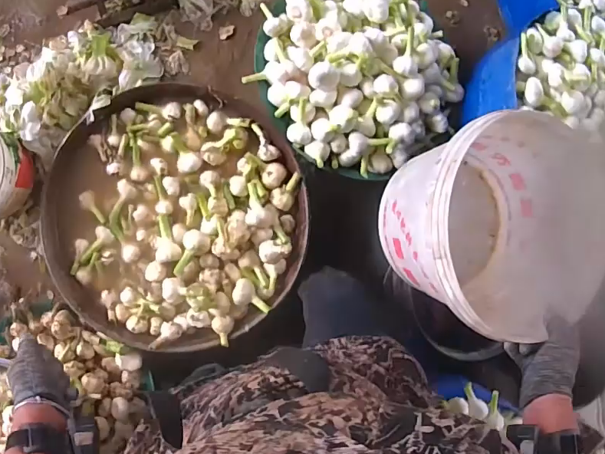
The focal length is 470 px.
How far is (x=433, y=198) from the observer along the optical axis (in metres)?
0.478

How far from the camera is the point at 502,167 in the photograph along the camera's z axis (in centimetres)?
67.5

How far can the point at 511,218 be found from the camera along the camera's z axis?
71.0cm

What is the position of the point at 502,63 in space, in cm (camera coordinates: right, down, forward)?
(45.4, -36.2, 93.7)

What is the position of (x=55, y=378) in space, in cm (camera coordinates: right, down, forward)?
(-28.3, 17.5, 47.3)

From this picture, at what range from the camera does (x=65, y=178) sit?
1043 mm

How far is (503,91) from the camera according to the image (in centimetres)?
92.5

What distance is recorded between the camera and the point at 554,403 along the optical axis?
43.4cm

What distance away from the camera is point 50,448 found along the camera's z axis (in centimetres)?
38.2

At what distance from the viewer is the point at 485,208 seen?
73.4 cm

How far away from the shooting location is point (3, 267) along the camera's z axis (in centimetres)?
119.4

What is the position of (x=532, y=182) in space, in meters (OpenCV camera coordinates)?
(0.338, -0.069, 0.631)
